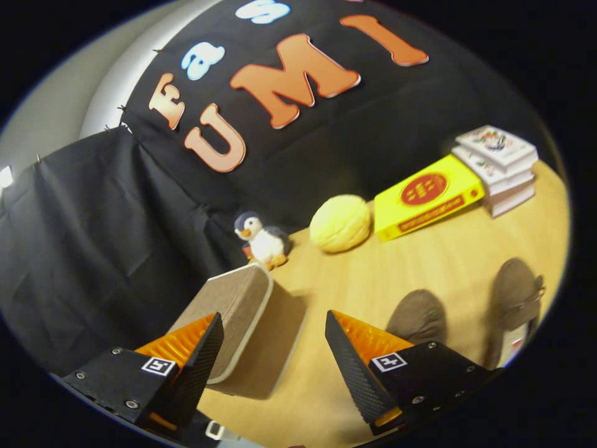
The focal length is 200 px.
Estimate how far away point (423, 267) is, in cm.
30.2
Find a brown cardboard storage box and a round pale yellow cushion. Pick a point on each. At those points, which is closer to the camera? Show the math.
Brown cardboard storage box: at (261, 312), depth ≈ 32.8 cm
Round pale yellow cushion: at (341, 218), depth ≈ 46.7 cm
Comparison: 32.8 < 46.7
Answer: brown cardboard storage box
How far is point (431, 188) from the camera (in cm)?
36.3
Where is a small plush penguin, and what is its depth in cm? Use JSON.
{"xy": [267, 240], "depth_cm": 65.8}
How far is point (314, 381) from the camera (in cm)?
24.3
